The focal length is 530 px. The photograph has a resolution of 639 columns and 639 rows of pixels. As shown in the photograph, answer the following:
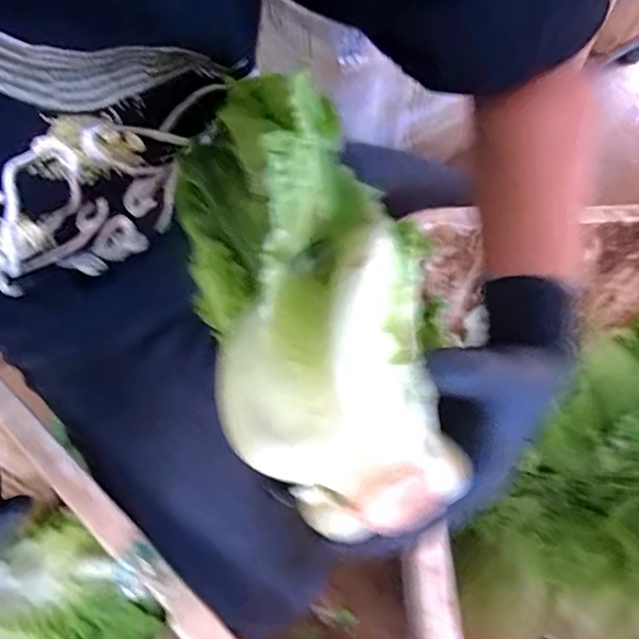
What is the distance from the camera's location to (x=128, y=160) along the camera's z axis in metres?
0.290

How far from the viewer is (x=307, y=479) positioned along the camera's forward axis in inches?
7.43

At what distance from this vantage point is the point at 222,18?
23.3 cm

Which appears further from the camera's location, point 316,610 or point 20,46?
point 316,610

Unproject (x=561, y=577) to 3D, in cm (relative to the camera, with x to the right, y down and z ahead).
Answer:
(29.9, 31.8, 65.2)

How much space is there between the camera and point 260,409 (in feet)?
0.675

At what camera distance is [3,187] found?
0.253m

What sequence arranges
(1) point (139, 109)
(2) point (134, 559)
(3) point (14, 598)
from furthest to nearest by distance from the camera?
1. (3) point (14, 598)
2. (2) point (134, 559)
3. (1) point (139, 109)

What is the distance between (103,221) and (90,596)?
0.475 metres

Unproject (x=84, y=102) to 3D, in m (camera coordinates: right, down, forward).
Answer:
(-0.108, -0.100, 0.243)

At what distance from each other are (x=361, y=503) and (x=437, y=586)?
260mm

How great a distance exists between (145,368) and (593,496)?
1.851 ft

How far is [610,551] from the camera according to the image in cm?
64.6

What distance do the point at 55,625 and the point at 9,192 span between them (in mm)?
514

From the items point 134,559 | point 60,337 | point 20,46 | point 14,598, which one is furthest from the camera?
point 14,598

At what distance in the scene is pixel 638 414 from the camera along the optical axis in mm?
663

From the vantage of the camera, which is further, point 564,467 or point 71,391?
point 564,467

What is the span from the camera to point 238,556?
444 millimetres

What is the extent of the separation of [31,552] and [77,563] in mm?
57

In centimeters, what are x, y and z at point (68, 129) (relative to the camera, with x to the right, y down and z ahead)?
(-12.1, -9.2, 25.5)

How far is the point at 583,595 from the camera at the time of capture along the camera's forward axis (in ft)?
2.103

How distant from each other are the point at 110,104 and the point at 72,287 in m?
0.228
